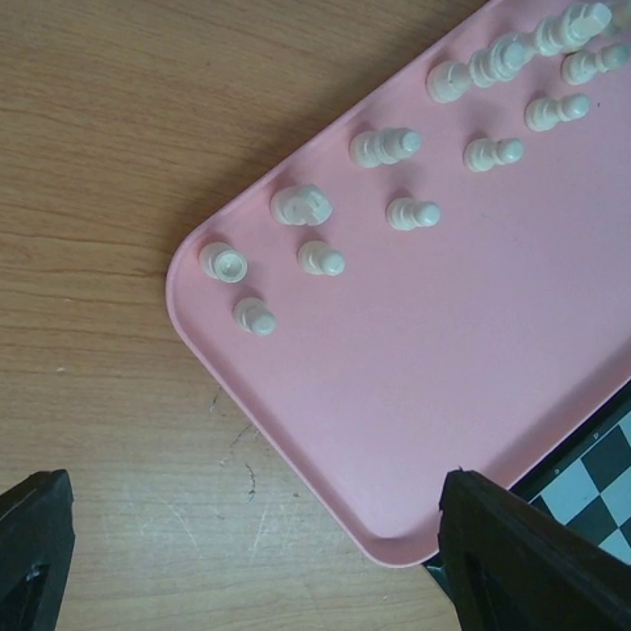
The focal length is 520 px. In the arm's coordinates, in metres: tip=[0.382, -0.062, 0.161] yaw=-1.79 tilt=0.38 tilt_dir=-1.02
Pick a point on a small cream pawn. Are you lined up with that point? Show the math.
Small cream pawn: pixel (409, 213)
Spot straight below the gripper: (167, 340)
Error right in the image ≈ 0.109 m
Error up in the image ≈ 0.057 m
Image right, in the arm's axes = (cos(yaw), sin(yaw)) = (cos(-1.79), sin(-1.79)) = (-0.217, -0.976)
Image up, in the arm's axes = (-sin(yaw), cos(yaw)) = (0.976, -0.217)
Move = error right × image right + error up × image up = 0.109 × (-0.217, -0.976) + 0.057 × (0.976, -0.217) = (0.032, -0.119) m
Target = tip + move = (0.382, -0.062) + (0.032, -0.119) = (0.414, -0.181) m
Distance to move = √(0.032² + (-0.119)²) = 0.123 m
Lined up (within 0.02 m)? 0.123 ≥ 0.02, so no
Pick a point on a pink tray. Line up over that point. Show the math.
Pink tray: pixel (467, 341)
Spot straight below the gripper: (167, 340)
Error right in the image ≈ 0.159 m
Error up in the image ≈ -0.010 m
Image right, in the arm's axes = (cos(yaw), sin(yaw)) = (cos(-1.79), sin(-1.79)) = (-0.217, -0.976)
Image up, in the arm's axes = (-sin(yaw), cos(yaw)) = (0.976, -0.217)
Move = error right × image right + error up × image up = 0.159 × (-0.217, -0.976) + (-0.010) × (0.976, -0.217) = (-0.044, -0.153) m
Target = tip + move = (0.382, -0.062) + (-0.044, -0.153) = (0.338, -0.215) m
Distance to move = √((-0.044)² + (-0.153)²) = 0.159 m
Lined up before moving (within 0.02 m)? 0.159 ≥ 0.02, so no
